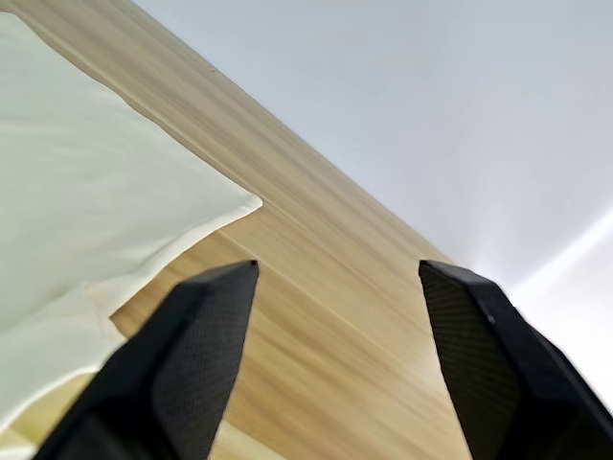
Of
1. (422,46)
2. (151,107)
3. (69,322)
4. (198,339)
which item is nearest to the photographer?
(198,339)

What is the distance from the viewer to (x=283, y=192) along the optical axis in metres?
0.42

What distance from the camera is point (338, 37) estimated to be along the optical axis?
1.782ft

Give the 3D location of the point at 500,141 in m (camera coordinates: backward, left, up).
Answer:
(-0.591, -0.384, 0.214)

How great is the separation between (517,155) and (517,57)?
0.590 feet

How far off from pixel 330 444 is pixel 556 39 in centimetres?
72.9

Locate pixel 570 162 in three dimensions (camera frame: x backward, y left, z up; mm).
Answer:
(-587, -527, 172)

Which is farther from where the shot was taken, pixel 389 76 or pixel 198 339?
pixel 389 76

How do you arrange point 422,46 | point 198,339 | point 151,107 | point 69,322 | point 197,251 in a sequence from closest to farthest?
1. point 198,339
2. point 69,322
3. point 197,251
4. point 151,107
5. point 422,46

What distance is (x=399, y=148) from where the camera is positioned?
618mm

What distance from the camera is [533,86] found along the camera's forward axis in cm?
54.3

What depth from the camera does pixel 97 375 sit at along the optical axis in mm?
53

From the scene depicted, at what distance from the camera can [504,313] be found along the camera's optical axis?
0.208ft

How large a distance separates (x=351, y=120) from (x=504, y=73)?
0.953 ft

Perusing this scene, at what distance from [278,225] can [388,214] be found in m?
0.40

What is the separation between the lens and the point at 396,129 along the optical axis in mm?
602

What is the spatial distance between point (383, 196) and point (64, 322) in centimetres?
61.0

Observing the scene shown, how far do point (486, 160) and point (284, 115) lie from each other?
43.2cm

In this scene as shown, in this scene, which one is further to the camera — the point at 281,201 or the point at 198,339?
the point at 281,201

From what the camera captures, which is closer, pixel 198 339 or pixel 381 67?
pixel 198 339

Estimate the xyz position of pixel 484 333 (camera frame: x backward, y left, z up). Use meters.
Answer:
(-0.062, -0.037, -0.019)

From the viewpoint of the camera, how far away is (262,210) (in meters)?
0.36

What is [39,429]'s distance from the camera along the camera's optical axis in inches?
5.12
